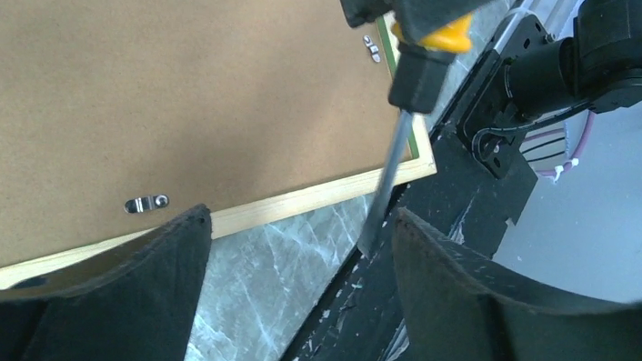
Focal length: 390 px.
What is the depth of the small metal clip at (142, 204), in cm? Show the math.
Actual span ~ 2.3 cm
Endpoints: (124, 208), (168, 199)
Span in the image = sqrt((168 - 124)**2 + (208 - 199)**2) = 45 px
Distance from the camera = focal length * actual span / span in the image = 390 * 2.3 / 45 = 19.9 cm
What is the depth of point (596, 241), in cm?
44.5
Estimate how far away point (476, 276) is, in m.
0.082
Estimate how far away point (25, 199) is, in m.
0.190
